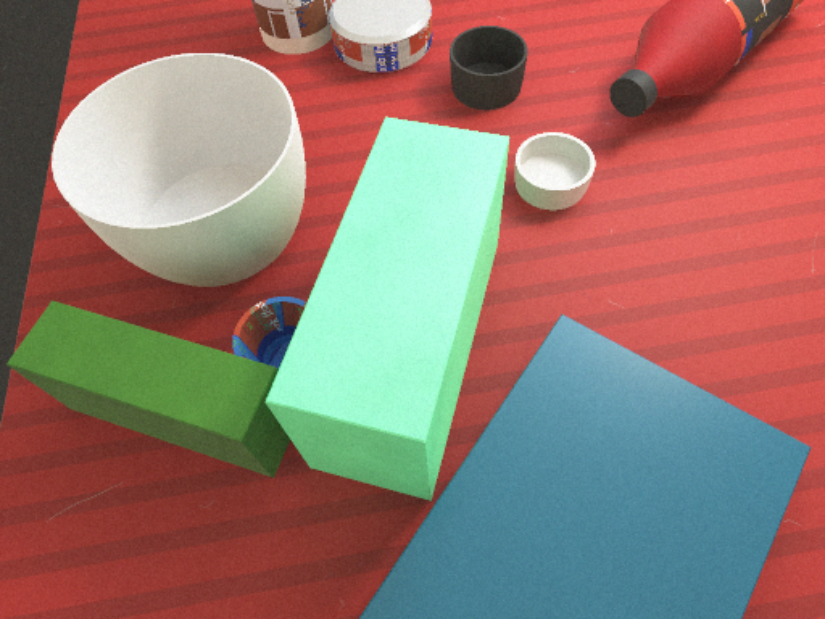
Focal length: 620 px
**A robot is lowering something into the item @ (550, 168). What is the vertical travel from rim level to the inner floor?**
1.7 cm

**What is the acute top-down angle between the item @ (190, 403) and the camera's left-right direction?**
19°

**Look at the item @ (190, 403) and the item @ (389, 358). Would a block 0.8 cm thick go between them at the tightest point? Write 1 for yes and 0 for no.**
1

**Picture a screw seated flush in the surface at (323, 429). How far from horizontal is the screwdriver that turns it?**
0°

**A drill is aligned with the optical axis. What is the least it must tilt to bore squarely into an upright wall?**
59°

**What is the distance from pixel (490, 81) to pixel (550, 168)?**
8.2 cm

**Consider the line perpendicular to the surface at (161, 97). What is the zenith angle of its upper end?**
86°

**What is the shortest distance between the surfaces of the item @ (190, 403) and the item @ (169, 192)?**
4.3 cm

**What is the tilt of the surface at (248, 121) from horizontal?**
78°

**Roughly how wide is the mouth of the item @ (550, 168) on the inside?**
4.9 cm

